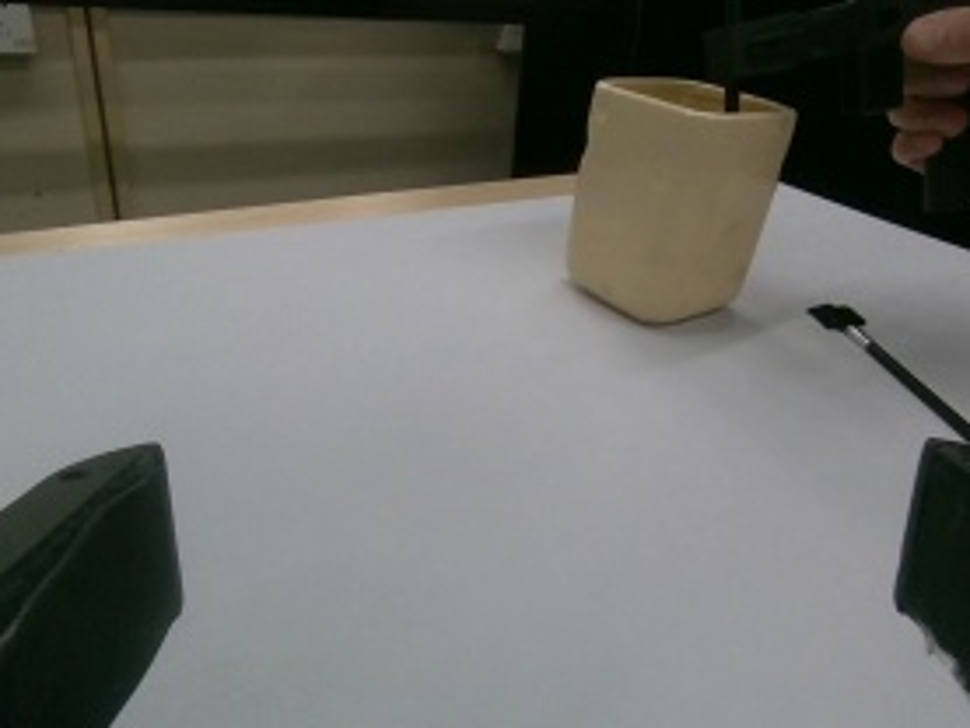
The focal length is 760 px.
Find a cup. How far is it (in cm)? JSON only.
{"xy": [681, 162], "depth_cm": 35.6}
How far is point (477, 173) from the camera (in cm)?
192.0
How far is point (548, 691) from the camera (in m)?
0.206
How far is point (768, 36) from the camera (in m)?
0.350
